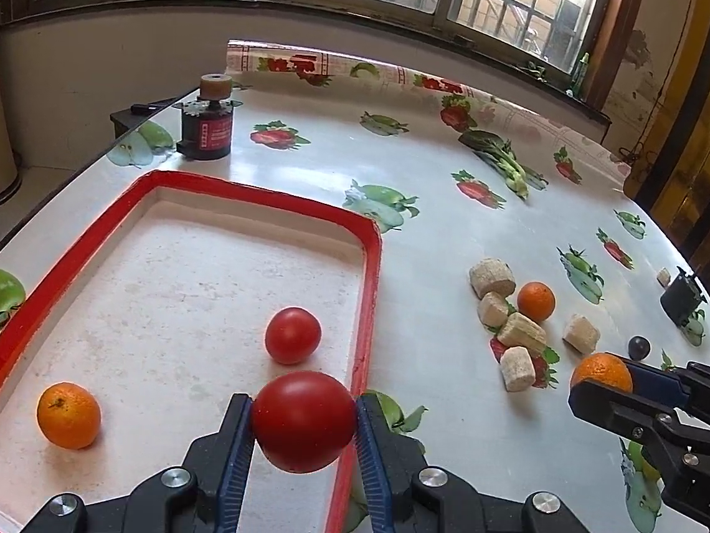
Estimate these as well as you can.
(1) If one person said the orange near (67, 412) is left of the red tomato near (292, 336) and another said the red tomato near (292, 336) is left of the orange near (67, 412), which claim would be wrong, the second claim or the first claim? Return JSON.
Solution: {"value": "the second claim"}
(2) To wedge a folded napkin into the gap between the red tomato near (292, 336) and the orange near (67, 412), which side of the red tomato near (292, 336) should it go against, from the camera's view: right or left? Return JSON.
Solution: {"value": "left"}
